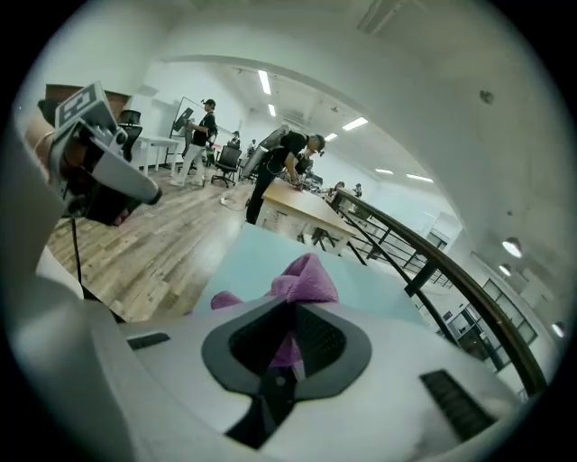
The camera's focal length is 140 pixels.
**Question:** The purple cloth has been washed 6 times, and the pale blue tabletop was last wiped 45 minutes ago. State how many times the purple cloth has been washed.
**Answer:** 6 times

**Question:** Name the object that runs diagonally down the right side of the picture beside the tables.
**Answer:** a dark railing

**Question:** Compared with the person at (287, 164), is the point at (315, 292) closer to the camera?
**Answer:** Yes

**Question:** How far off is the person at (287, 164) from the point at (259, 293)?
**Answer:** It comes to 1.55 metres.

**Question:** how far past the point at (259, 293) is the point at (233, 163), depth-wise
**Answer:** My estimate is 3.12 metres.

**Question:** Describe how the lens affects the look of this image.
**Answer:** It is a wide fisheye view with curved distortion and black, darkened corners.

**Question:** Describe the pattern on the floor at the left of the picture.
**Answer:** It has a wood-plank pattern with long boards in light and darker brown tones.

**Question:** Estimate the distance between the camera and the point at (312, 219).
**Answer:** The camera is 1.02 metres from the point at (312, 219).

